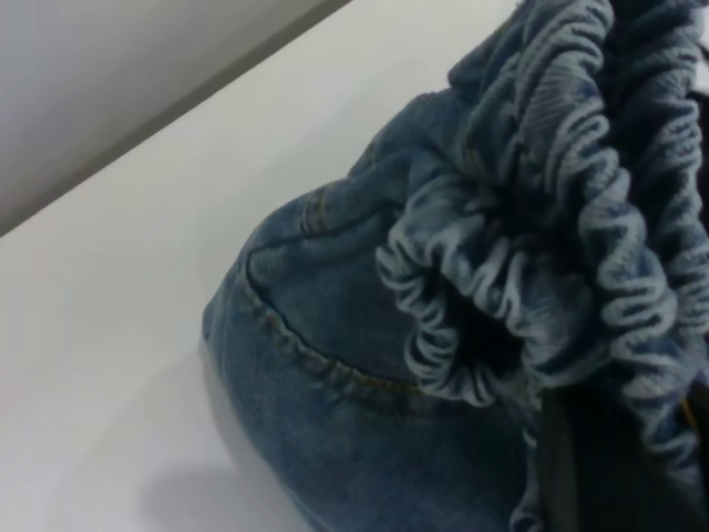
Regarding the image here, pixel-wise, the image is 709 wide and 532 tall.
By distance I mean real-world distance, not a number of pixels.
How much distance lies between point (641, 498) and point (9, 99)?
0.532m

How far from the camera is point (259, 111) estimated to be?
20.46 inches

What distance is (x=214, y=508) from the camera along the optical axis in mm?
377

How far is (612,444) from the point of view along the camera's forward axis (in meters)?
0.102

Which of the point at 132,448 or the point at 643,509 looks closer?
the point at 643,509

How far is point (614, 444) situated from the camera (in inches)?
4.01

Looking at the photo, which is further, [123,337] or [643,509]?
[123,337]

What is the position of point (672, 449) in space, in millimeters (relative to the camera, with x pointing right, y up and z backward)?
(46, -26, -101)

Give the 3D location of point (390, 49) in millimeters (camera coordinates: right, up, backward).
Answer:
(24, 187, -566)

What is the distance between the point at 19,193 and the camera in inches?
21.45

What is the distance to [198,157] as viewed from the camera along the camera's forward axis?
0.490m

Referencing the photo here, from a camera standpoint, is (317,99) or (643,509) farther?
(317,99)

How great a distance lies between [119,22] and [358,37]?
0.190 meters

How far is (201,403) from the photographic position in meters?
0.403

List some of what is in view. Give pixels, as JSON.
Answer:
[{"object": "stitched back pocket", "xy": [321, 299]}, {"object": "gathered elastic waistband", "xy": [532, 244]}]

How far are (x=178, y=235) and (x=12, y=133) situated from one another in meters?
0.172

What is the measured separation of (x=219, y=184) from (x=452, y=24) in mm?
256

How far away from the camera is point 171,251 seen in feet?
1.480
